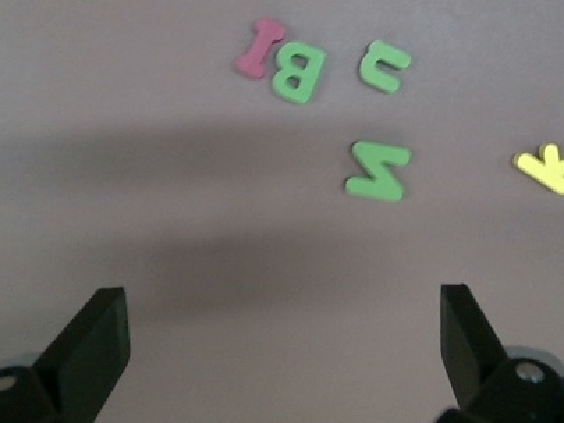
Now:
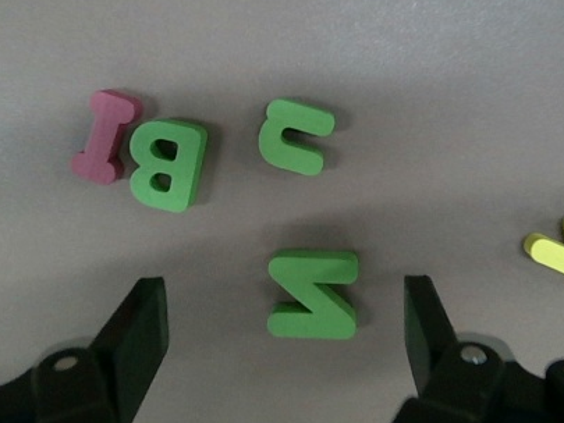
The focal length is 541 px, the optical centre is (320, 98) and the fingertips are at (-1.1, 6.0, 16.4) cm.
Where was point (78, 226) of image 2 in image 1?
[231, 103]
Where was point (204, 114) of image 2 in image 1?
[326, 42]
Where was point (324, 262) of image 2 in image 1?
[388, 149]
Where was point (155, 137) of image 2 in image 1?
[294, 52]
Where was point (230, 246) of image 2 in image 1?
[329, 131]
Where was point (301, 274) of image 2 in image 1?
[373, 155]
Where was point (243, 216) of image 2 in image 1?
[340, 112]
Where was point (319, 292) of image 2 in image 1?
[382, 169]
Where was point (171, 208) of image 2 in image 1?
[297, 99]
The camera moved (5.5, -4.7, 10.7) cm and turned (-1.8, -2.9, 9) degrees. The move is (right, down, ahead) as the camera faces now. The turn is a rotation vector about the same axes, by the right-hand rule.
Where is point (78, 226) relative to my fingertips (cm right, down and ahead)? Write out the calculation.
Match in image 1: (231, 103)
Lens distortion: small
Corrected for the turn = (231, 103) rotated by (1.8, 2.9, -9) degrees = (259, 98)
Disparity in x = 259 − 78 = 181 px
Pixels from centre = 259 − 320 = -61 px
Depth = (focal length × move right − pixels from centre × move ahead) / disparity = (541 × 5.5 − (-61) × 10.7) / 181 = (2975.5 − (-652.7)) / 181 = 3628.2 / 181 = 20.0 cm
Right of the camera = (x − centre x) × depth / focal length = (78 − 320) × 20.0 / 541 = -8.9 cm
Down from the camera = (y − centre y) × depth / focal length = (226 − 98) × 20.0 / 541 = 4.7 cm
Offset = (right, down, depth) − fingertips = (-8.9, 4.7, 20.0) − (-1.1, 6.0, 16.4) = (-7.8, -1.3, 3.6) cm
Between the fingers? no
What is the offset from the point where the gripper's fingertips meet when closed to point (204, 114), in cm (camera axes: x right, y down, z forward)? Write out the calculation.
Match in image 1: (326, 42)
Lens distortion: small
Corrected for the turn = (326, 42) rotated by (1.8, 2.9, -9) degrees = (343, 22)
Disparity in x = 343 − 204 = 139 px
Pixels from centre = 343 − 320 = 23 px
Depth = (focal length × move right − pixels from centre × move ahead) / disparity = (541 × 5.5 − 23 × 10.7) / 139 = (2975.5 − 246.1) / 139 = 2729.4 / 139 = 19.6 cm
Right of the camera = (x − centre x) × depth / focal length = (204 − 320) × 19.6 / 541 = -4.2 cm
Down from the camera = (y − centre y) × depth / focal length = (114 − 98) × 19.6 / 541 = 0.6 cm
Offset = (right, down, depth) − fingertips = (-4.2, 0.6, 19.6) − (-1.1, 6.0, 16.4) = (-3.1, -5.4, 3.2) cm
Between the fingers? no
